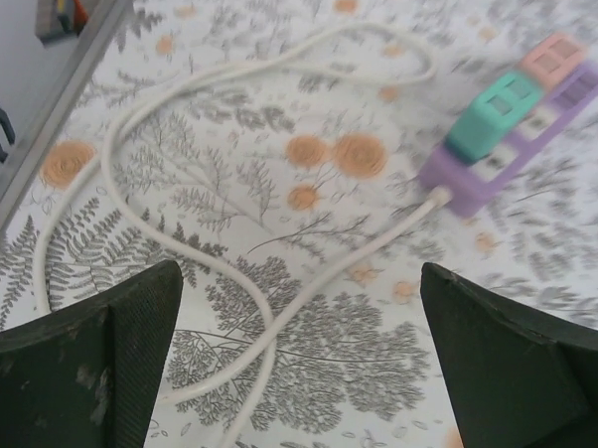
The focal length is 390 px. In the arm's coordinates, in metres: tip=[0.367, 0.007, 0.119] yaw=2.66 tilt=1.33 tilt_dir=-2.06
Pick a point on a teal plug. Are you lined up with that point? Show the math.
Teal plug: at (494, 111)
Going straight down, the gripper lands at: (294, 325)
Offset right in the image ≈ 0.110 m
Offset up in the image ≈ 0.103 m
Image right, in the arm's axes = (cos(yaw), sin(yaw)) = (cos(2.66), sin(2.66)) = (-0.886, 0.463)
Image up, in the arm's axes = (-sin(yaw), cos(yaw)) = (-0.463, -0.886)
Move = offset right × image right + offset up × image up = 0.110 × (-0.886, 0.463) + 0.103 × (-0.463, -0.886) = (-0.145, -0.040) m
Target = tip + move = (0.367, 0.007) + (-0.145, -0.040) = (0.222, -0.033) m
Length of the move = √((-0.145)² + (-0.040)²) = 0.150 m
Lined up (within 0.02 m)? 0.150 ≥ 0.02, so no
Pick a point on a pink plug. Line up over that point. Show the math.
Pink plug: at (554, 57)
Going straight down, the gripper lands at: (294, 325)
Offset right in the image ≈ 0.156 m
Offset up in the image ≈ 0.147 m
Image right, in the arm's axes = (cos(yaw), sin(yaw)) = (cos(2.66), sin(2.66)) = (-0.886, 0.463)
Image up, in the arm's axes = (-sin(yaw), cos(yaw)) = (-0.463, -0.886)
Move = offset right × image right + offset up × image up = 0.156 × (-0.886, 0.463) + 0.147 × (-0.463, -0.886) = (-0.206, -0.058) m
Target = tip + move = (0.367, 0.007) + (-0.206, -0.058) = (0.161, -0.051) m
Length of the move = √((-0.206)² + (-0.058)²) = 0.214 m
Lined up before moving (within 0.02 m)? 0.214 ≥ 0.02, so no
